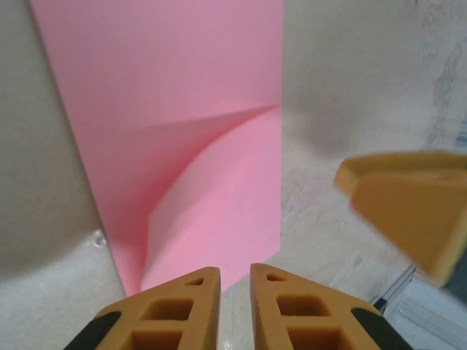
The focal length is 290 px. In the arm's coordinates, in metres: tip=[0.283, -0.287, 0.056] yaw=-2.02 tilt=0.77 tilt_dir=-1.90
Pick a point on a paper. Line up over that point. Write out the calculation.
Paper: pixel (169, 84)
Going straight down, the gripper lands at: (167, 229)
Gap right in the picture ≈ 0.005 m
Gap up in the picture ≈ 0.059 m
Picture right, in the arm's axes = (cos(yaw), sin(yaw)) = (cos(-2.02), sin(-2.02)) = (-0.434, -0.901)
Picture up, in the arm's axes = (-sin(yaw), cos(yaw)) = (0.901, -0.434)
Move = gap right × picture right + gap up × picture up = 0.005 × (-0.434, -0.901) + 0.059 × (0.901, -0.434) = (0.051, -0.030) m
Goal = tip + move = (0.283, -0.287) + (0.051, -0.030) = (0.334, -0.317) m
Distance to move = √(0.051² + (-0.030)²) = 0.059 m
Lined up already (within 0.02 m)? 0.059 ≥ 0.02, so no
